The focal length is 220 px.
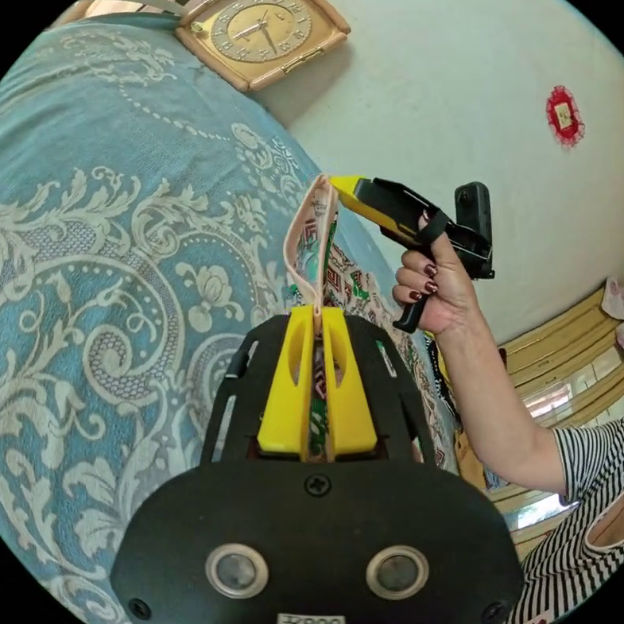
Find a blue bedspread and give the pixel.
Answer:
[91,246]

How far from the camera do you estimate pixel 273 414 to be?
6.9 cm

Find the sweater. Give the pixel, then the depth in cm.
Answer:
(346, 278), 43.5 cm

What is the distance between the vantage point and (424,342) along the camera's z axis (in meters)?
1.066

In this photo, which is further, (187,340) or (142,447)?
(187,340)

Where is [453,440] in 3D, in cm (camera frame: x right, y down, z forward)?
(68.5, 62.2, 83.7)

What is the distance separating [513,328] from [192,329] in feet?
7.290

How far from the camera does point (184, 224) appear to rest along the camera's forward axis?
177 millimetres

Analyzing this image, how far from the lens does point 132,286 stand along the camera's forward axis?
0.121m

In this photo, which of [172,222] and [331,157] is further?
[331,157]

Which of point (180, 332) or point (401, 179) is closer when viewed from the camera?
point (180, 332)

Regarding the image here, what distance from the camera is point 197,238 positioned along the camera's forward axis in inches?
7.31

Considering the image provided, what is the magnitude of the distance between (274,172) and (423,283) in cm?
36.5

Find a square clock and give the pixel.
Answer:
(260,29)

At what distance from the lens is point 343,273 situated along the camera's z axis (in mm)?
434

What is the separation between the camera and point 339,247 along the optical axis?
50.0 cm

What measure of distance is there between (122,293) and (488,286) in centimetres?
158.3

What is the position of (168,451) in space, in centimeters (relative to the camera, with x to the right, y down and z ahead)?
(-8.5, 8.0, 9.8)

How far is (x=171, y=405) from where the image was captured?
0.374ft

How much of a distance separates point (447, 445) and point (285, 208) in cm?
98.5
